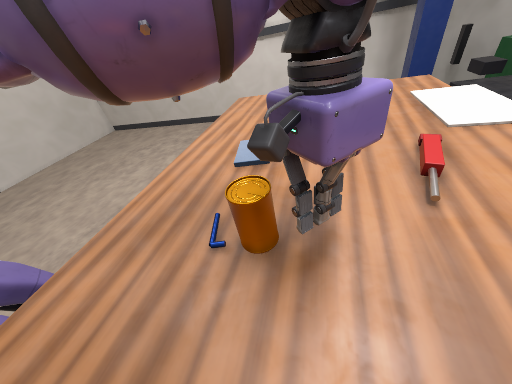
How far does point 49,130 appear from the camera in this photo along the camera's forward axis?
3304 millimetres

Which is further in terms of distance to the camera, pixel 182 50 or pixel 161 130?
pixel 161 130

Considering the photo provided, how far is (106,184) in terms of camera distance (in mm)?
2460

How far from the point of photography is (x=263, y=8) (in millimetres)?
124

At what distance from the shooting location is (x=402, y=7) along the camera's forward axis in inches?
88.50

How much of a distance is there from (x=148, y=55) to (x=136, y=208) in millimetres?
423

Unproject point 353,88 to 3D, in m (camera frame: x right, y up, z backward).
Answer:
(0.079, 0.084, -0.169)

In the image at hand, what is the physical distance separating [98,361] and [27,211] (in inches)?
121.75

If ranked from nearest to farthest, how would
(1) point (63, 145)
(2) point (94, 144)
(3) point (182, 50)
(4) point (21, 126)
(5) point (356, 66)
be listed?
(3) point (182, 50), (5) point (356, 66), (4) point (21, 126), (1) point (63, 145), (2) point (94, 144)

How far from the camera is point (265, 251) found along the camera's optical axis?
30.7cm

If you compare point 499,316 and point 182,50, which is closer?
point 182,50

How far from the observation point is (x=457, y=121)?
0.498m

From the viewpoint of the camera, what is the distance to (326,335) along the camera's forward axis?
8.49 inches

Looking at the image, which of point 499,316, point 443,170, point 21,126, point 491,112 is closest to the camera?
point 499,316

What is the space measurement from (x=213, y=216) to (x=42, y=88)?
4581mm

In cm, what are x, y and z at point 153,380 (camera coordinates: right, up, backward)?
(-10.4, -19.1, -21.1)

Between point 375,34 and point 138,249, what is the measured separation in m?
3.263

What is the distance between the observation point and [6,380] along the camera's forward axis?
0.767 feet

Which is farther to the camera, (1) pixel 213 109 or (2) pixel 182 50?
(1) pixel 213 109

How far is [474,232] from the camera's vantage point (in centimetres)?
27.7

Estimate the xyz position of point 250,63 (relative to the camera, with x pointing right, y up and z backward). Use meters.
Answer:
(-0.078, 1.818, -2.943)

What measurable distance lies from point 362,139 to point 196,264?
0.273 meters

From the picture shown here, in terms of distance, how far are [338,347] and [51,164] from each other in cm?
463.3
